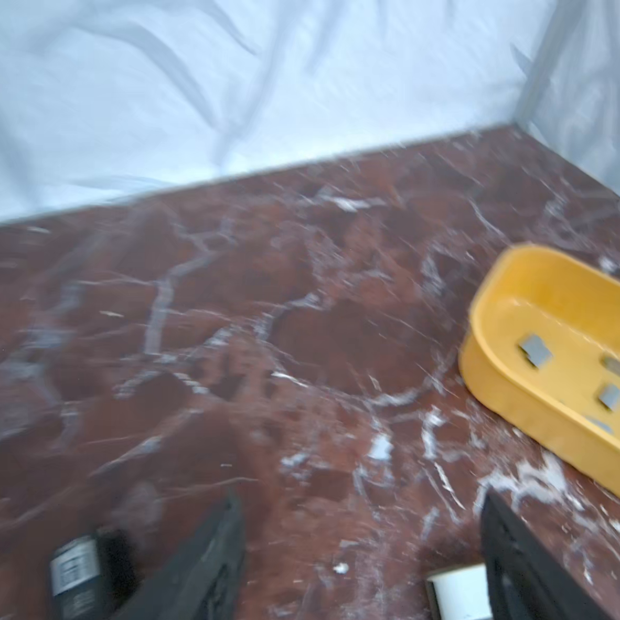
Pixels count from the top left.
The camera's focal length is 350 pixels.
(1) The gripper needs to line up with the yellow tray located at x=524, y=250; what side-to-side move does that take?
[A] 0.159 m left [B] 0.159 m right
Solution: [B] 0.159 m right
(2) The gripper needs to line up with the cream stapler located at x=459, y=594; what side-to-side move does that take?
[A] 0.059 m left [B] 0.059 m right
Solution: [B] 0.059 m right
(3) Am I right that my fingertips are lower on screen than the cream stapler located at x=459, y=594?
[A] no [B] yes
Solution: [A] no
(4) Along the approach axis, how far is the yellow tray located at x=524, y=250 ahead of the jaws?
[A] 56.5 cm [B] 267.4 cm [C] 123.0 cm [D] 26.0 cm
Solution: [D] 26.0 cm
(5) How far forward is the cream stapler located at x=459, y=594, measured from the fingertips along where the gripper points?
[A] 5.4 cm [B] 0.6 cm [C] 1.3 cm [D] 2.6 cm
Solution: [A] 5.4 cm
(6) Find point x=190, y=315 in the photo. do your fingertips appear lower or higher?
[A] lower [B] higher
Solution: [A] lower
